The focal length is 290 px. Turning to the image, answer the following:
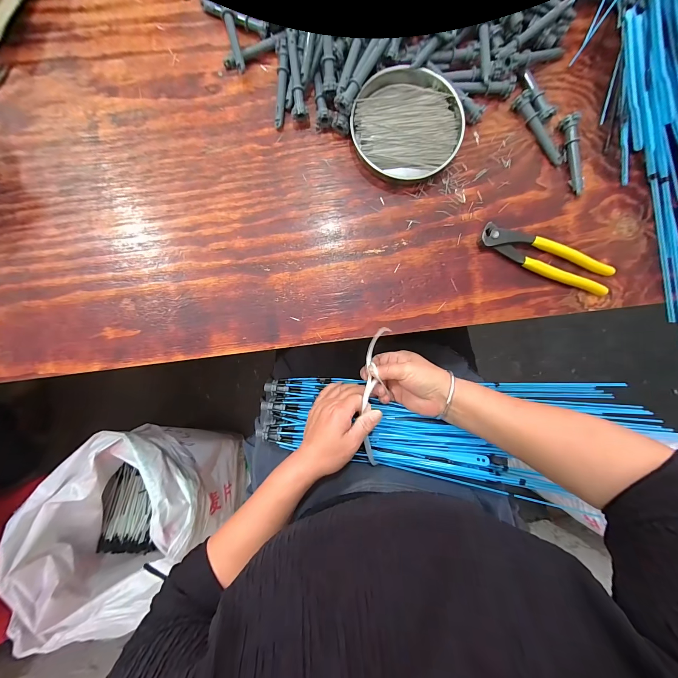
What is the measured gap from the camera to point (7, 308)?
34.4 cm

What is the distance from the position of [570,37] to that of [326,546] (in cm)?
63.8

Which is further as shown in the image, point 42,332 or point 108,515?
point 108,515

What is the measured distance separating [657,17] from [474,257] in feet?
1.009

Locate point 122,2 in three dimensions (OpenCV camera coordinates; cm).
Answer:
(-27.1, -42.0, 36.5)

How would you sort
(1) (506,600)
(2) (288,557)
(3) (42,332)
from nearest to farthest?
1. (1) (506,600)
2. (2) (288,557)
3. (3) (42,332)

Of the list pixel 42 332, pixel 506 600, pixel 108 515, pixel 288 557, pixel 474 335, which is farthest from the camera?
pixel 474 335

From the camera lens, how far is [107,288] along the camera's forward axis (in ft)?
1.139

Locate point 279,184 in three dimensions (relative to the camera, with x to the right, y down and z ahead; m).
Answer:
(-0.074, -0.192, 0.362)

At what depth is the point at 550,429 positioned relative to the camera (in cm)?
29.1

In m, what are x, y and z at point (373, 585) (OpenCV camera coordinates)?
(0.023, 0.167, 0.198)

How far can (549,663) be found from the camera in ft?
0.490

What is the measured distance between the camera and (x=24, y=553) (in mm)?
569

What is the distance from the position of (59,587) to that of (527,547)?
35.53 inches

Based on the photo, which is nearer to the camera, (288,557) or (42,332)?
(288,557)

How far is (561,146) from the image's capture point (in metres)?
0.370

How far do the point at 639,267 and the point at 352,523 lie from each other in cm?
46.0

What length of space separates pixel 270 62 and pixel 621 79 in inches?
16.68

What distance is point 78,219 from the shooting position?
1.152ft

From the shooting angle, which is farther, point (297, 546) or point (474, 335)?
point (474, 335)

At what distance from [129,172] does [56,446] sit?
3.129ft

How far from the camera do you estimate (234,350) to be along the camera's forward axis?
1.147ft

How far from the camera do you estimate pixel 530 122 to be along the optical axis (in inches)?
14.20
